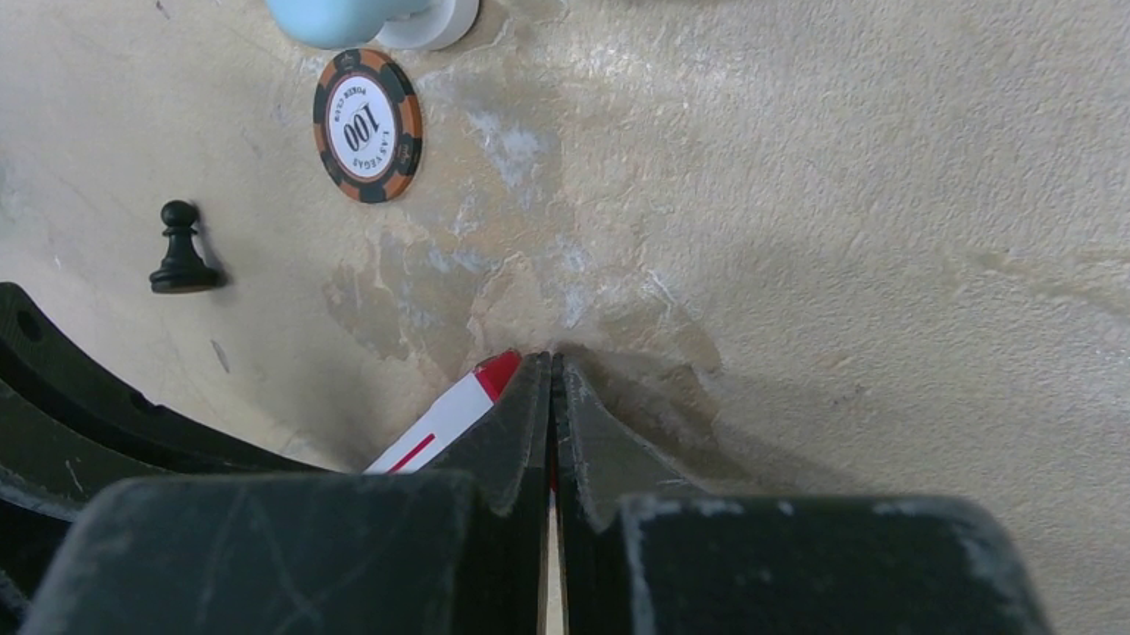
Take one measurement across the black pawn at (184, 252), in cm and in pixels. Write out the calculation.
True span ≈ 3.3 cm
Endpoints: (184, 202), (184, 293)
Span in the image = 293 − 202 = 91 px
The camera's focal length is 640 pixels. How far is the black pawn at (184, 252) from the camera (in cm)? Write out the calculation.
Depth = focal length × true span ÷ span in the image = 640 × 3.3 ÷ 91 = 23.2 cm
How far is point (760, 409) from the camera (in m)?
0.127
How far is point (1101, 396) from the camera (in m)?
0.095
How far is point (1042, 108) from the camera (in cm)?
9.1
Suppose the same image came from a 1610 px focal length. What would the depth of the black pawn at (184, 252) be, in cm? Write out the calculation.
Depth = focal length × true span ÷ span in the image = 1610 × 3.3 ÷ 91 = 58.4 cm
